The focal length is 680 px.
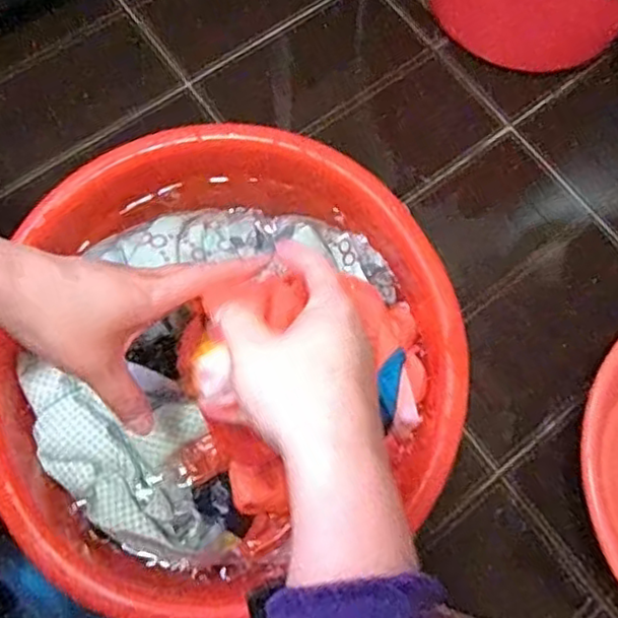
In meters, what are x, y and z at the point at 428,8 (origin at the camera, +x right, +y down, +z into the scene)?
(0.165, -0.413, 0.885)

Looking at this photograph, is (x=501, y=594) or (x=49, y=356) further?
(x=501, y=594)

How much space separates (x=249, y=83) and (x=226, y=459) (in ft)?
1.92

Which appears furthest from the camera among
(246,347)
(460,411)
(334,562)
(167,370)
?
(167,370)

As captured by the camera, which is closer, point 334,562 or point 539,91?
point 334,562

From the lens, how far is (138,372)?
1.750 feet

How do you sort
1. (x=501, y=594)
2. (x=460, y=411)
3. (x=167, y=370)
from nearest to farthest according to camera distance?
1. (x=460, y=411)
2. (x=167, y=370)
3. (x=501, y=594)

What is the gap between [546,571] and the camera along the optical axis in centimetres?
73.9

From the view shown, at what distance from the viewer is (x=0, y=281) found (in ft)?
1.16

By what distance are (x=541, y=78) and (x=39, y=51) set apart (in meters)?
0.68

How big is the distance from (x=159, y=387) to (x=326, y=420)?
276 millimetres

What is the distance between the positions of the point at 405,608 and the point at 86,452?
31.9 cm

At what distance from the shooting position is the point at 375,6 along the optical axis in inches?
35.37

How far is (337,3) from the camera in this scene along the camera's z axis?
901mm

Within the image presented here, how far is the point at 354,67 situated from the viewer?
914mm

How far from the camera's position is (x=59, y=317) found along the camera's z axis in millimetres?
376

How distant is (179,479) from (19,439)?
11.7 centimetres

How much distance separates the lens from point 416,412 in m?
0.52

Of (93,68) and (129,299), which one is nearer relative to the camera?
(129,299)

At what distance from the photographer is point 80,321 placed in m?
0.38

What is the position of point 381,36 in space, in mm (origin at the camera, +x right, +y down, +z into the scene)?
(100, -380, 901)

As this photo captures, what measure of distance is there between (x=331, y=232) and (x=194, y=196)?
0.396ft

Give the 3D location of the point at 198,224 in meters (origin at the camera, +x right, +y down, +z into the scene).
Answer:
(-0.091, -0.071, 0.561)
